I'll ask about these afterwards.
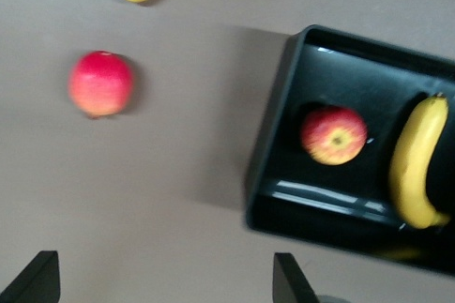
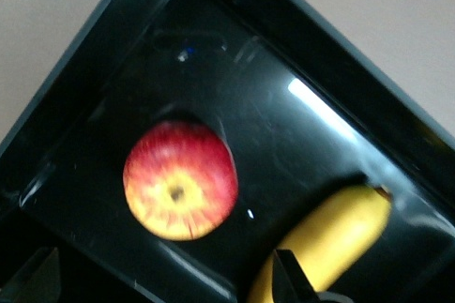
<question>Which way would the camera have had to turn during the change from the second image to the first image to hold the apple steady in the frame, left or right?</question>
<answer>right</answer>
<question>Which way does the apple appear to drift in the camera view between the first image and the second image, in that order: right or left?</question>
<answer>left</answer>
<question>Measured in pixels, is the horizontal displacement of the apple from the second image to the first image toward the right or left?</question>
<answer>right</answer>
